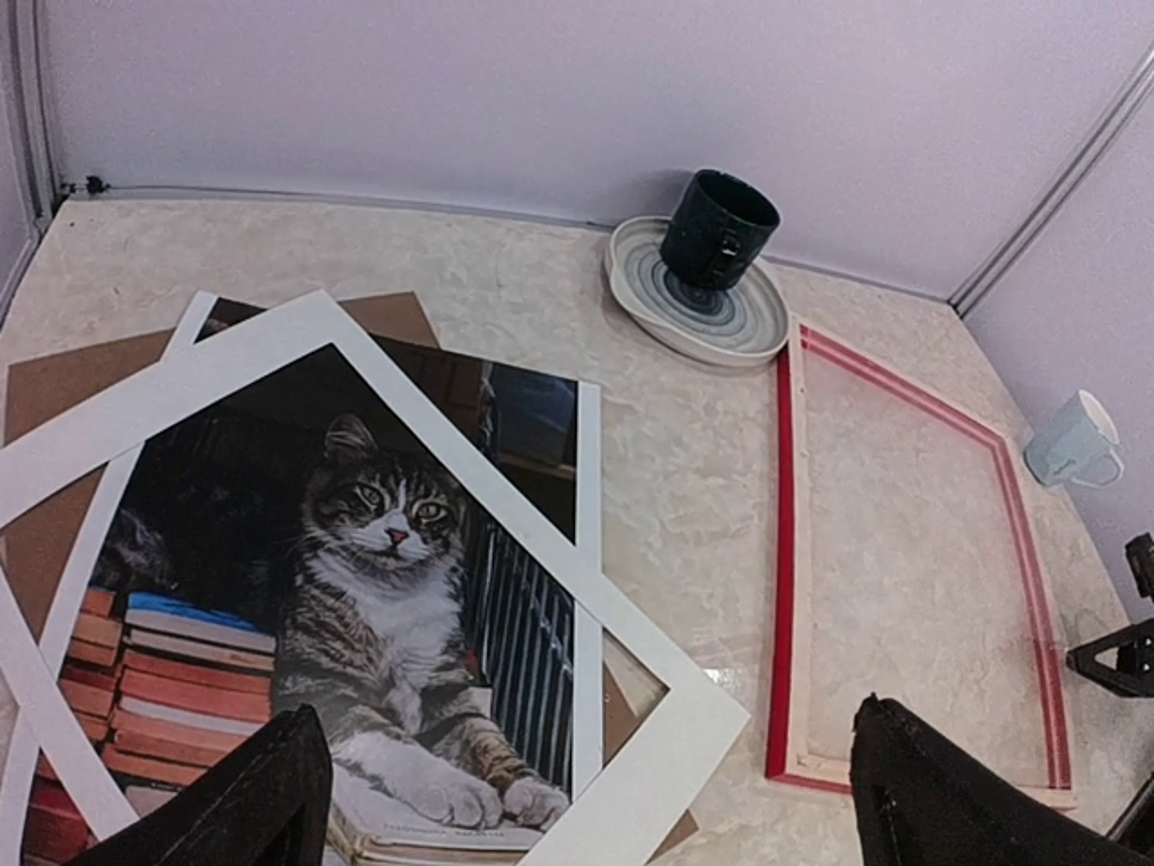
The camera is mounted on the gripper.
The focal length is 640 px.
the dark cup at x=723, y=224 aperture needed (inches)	3.2
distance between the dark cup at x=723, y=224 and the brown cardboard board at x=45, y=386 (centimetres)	52.7
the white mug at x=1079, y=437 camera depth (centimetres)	58.2
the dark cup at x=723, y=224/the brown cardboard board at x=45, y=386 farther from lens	dark cup
